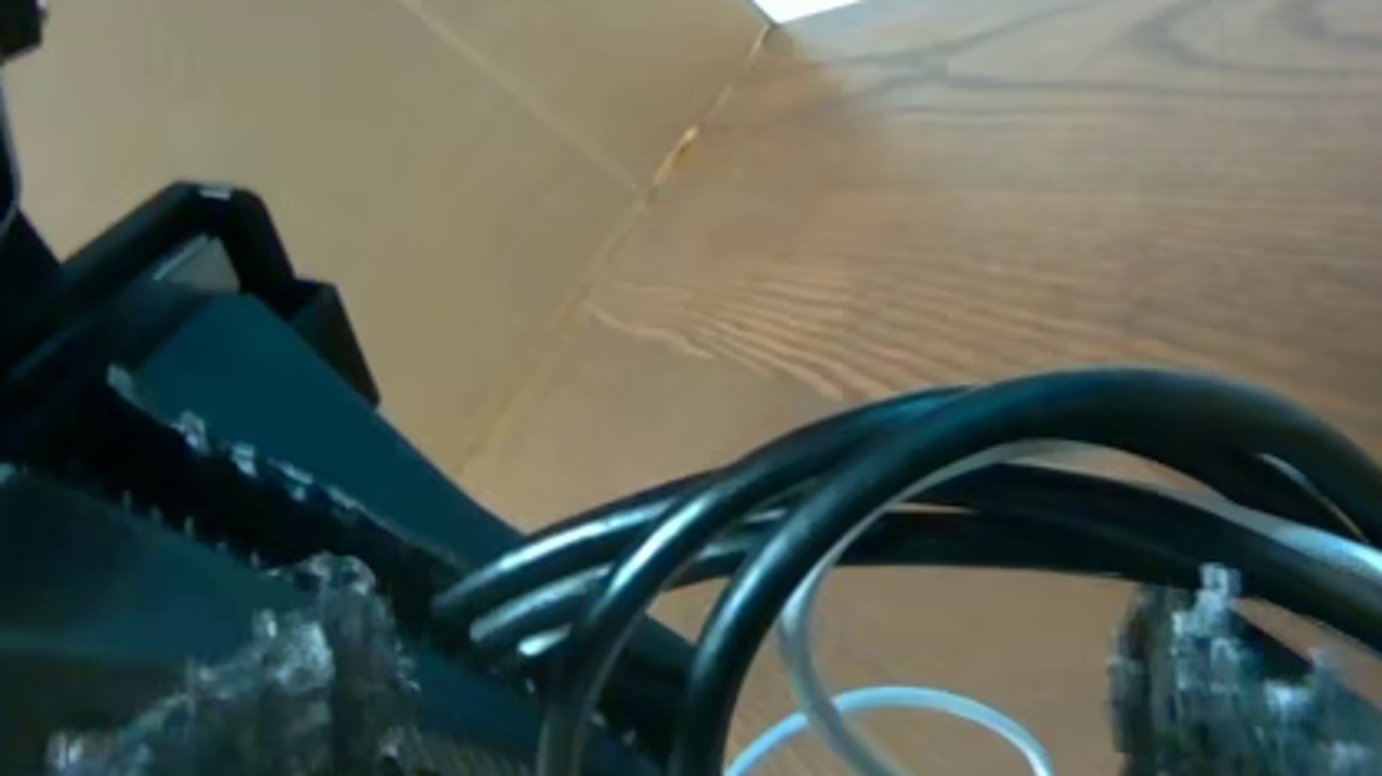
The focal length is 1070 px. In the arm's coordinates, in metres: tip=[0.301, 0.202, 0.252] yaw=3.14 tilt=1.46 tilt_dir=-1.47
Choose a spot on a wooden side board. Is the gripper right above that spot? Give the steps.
Wooden side board: pixel (1334, 143)
Where the gripper would land: below the image
Error right in the image ≈ 0.097 m
Error up in the image ≈ 0.334 m
Image right, in the arm's axes = (cos(yaw), sin(yaw)) = (cos(3.14), sin(3.14)) = (-1.000, 0.002)
Image up, in the arm's axes = (-sin(yaw), cos(yaw)) = (-0.002, -1.000)
Move = error right × image right + error up × image up = 0.097 × (-1.000, 0.002) + 0.334 × (-0.002, -1.000) = (-0.098, -0.334) m
Goal = tip + move = (0.301, 0.202) + (-0.098, -0.334) = (0.203, -0.132) m
Length of the move = √((-0.098)² + (-0.334)²) = 0.348 m
Lined up (within 0.02 m)? 0.348 ≥ 0.02, so no
